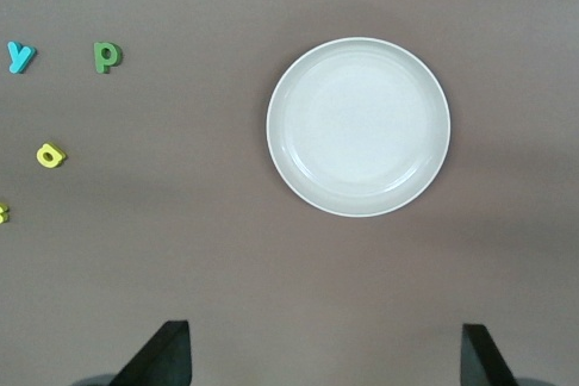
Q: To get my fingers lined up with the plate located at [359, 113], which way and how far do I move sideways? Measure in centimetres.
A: Roughly 1.3 centimetres right for the plate located at [359, 113].
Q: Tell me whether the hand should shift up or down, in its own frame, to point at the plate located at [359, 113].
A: In the gripper's frame, the vertical direction toward the plate located at [359, 113] is up.
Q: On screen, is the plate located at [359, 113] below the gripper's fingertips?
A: No.
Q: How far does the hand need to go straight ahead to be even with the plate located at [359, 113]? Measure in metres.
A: Approx. 0.361 metres.
